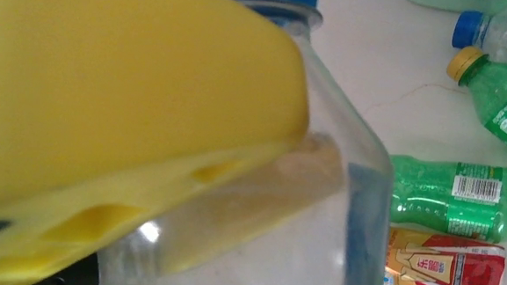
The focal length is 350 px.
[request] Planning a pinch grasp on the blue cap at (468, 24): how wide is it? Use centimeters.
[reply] Somewhere near 1.9 cm.
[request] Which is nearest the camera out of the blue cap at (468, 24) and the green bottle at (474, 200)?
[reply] The green bottle is closer.
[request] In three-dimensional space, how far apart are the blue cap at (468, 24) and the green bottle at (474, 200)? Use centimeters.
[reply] 16.1 cm
